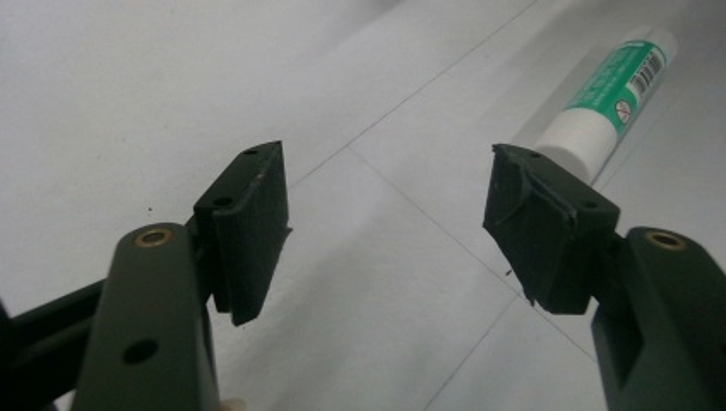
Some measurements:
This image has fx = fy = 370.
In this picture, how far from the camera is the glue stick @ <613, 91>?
The depth of the glue stick @ <613, 91> is 14.9 cm.
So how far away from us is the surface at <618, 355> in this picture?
The surface at <618, 355> has a depth from the camera of 6.6 cm.
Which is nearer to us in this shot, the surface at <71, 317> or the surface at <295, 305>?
Of the surface at <71, 317> and the surface at <295, 305>, nearest the camera position is the surface at <71, 317>.
